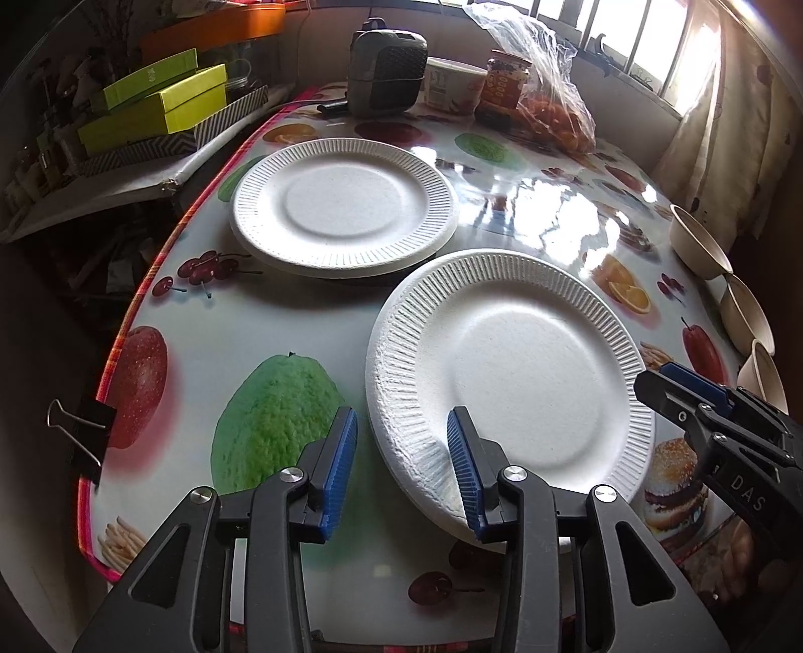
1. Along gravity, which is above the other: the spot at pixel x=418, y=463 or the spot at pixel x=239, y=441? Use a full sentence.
The one that's higher is the spot at pixel x=418, y=463.
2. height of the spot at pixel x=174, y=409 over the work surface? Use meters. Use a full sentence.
Relative to the work surface, the height of the spot at pixel x=174, y=409 is 0.000 m.
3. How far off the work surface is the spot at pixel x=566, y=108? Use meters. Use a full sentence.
Relative to the work surface, the height of the spot at pixel x=566, y=108 is 0.071 m.
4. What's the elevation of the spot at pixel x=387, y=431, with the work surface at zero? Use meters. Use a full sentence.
The spot at pixel x=387, y=431 is 0.023 m above the work surface.
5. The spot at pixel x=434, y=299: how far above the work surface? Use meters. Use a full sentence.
Relative to the work surface, the height of the spot at pixel x=434, y=299 is 0.018 m.
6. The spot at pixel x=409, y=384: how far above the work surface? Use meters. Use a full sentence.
The spot at pixel x=409, y=384 is 0.018 m above the work surface.
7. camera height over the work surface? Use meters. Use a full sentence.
The lens's height over the work surface is 0.143 m.
